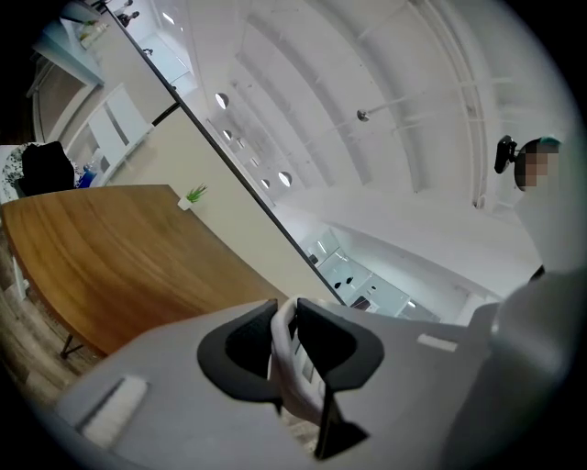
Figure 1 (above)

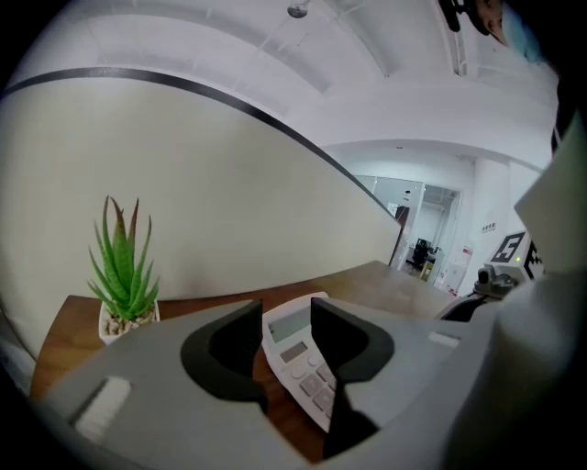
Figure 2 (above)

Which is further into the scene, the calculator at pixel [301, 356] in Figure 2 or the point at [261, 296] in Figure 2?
point at [261, 296] in Figure 2
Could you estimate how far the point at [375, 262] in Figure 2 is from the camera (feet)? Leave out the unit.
2.0
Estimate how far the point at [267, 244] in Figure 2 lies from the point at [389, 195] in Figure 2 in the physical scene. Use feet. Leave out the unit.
13.2
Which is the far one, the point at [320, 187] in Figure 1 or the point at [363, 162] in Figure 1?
point at [320, 187] in Figure 1
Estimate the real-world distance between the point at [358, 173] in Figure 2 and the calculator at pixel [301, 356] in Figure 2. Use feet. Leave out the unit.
14.5
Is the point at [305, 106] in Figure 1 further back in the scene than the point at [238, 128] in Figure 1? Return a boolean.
false
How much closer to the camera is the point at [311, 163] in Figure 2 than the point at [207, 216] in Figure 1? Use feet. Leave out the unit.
1.1
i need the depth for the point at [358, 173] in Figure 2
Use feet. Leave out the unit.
11.9
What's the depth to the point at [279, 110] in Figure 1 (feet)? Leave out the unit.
11.0
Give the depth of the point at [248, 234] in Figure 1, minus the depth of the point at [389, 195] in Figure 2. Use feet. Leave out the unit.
-8.1
